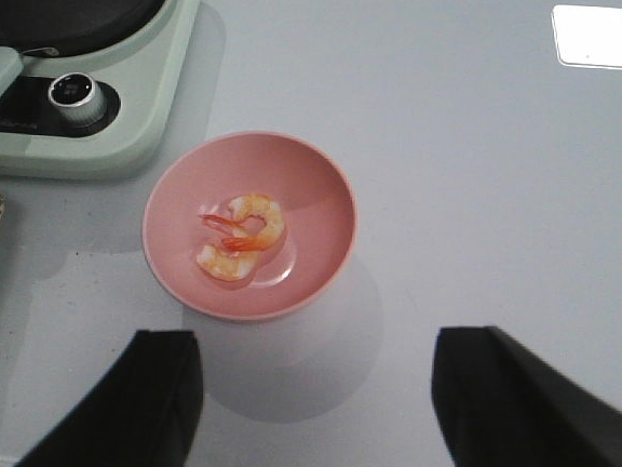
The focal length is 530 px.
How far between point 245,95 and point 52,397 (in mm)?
271

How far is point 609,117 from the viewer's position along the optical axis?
438 mm

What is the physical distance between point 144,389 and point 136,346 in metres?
0.014

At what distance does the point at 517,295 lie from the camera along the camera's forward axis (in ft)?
1.200

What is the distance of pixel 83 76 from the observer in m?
0.358

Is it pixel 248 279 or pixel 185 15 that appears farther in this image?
pixel 185 15

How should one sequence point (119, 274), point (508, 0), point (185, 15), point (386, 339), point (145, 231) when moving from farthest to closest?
1. point (508, 0)
2. point (185, 15)
3. point (119, 274)
4. point (386, 339)
5. point (145, 231)

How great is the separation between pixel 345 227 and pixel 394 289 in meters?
0.063

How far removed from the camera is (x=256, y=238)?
1.208 feet

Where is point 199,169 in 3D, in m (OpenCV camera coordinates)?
(-0.076, -0.044, 0.359)

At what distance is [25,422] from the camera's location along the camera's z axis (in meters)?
0.330

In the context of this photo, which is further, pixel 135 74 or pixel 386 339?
pixel 135 74

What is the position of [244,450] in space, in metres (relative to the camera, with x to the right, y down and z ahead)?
(-0.040, 0.129, 0.322)

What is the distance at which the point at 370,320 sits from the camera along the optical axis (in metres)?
0.358

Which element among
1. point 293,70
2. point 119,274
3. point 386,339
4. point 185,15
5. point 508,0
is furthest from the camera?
point 508,0

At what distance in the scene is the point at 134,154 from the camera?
1.200 feet

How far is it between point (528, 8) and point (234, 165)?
0.331 m

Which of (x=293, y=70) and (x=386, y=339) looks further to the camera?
(x=293, y=70)

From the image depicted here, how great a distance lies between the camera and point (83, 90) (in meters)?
0.353

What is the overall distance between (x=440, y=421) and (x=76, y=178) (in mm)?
345

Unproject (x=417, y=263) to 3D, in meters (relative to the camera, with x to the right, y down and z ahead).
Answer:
(0.075, 0.021, 0.377)

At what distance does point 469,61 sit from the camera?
1.540ft

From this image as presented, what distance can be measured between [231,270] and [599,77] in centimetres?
35.3
